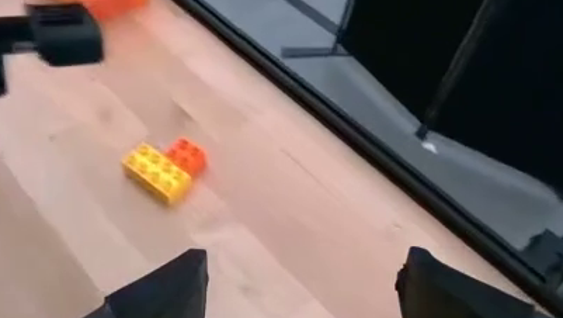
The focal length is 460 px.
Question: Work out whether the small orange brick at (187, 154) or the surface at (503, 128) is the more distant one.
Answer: Looks like the surface at (503, 128).

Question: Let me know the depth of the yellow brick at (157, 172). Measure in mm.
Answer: I'd estimate 443 mm.

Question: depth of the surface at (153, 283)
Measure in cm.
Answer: 8 cm or so.

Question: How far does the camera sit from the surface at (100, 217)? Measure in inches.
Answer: It's about 17 in away.

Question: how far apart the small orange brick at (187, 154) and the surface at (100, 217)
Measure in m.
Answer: Looks like 0.10 m.

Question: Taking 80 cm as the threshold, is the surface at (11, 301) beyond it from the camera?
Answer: no

